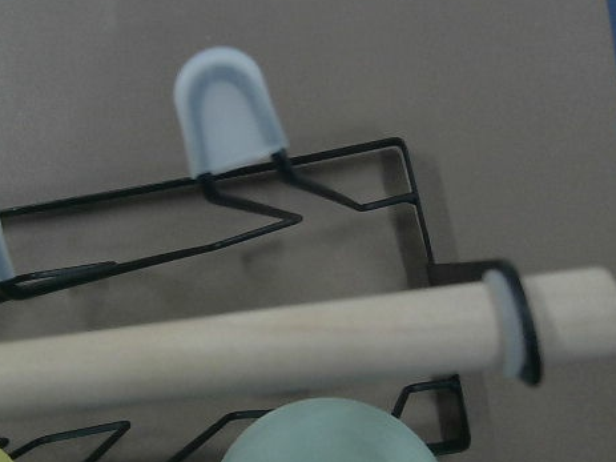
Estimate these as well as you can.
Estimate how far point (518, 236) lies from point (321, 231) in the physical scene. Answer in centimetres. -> Roughly 8.5 cm.
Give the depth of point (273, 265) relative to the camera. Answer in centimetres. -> Roughly 28.1 cm.
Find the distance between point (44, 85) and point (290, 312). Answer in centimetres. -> Roughly 25.1 cm.
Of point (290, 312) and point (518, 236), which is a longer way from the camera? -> Point (518, 236).
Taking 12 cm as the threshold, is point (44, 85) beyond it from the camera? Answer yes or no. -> Yes.
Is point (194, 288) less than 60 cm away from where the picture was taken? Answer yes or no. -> Yes.
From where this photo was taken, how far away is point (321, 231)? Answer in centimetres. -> Roughly 28.0 cm.
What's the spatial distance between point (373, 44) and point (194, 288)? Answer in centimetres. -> Roughly 13.9 cm.
